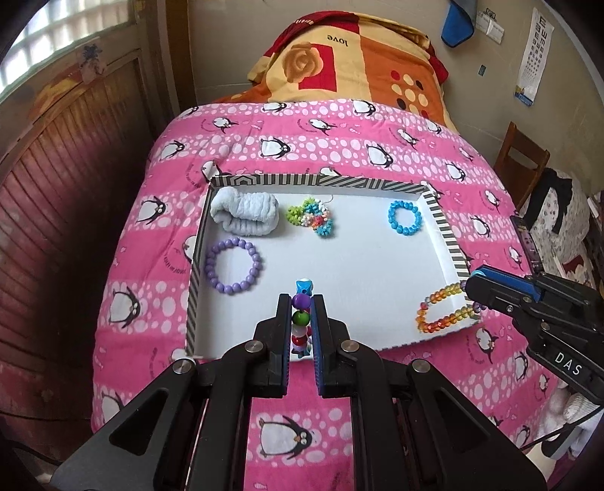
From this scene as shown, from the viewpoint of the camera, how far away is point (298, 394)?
0.198m

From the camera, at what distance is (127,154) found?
41.3 centimetres

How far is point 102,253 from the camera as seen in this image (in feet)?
1.198

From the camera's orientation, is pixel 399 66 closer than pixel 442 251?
No

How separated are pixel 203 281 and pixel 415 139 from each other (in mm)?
495

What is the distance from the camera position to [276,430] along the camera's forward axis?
175mm

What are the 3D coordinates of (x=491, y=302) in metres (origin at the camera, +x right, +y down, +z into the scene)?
(0.123, 0.035, 0.108)

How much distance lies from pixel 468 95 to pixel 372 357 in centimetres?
102.8

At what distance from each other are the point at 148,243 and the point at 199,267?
9.5 centimetres

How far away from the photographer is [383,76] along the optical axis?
449 mm

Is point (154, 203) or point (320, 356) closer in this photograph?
point (320, 356)

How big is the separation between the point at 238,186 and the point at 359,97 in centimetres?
36.8

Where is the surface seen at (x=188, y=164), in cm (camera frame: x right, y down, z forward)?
(-17.9, -13.3, 32.9)

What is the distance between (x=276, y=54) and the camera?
18.00 inches

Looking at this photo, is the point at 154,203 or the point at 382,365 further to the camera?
the point at 154,203

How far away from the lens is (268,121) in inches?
16.08

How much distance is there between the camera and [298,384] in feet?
0.667
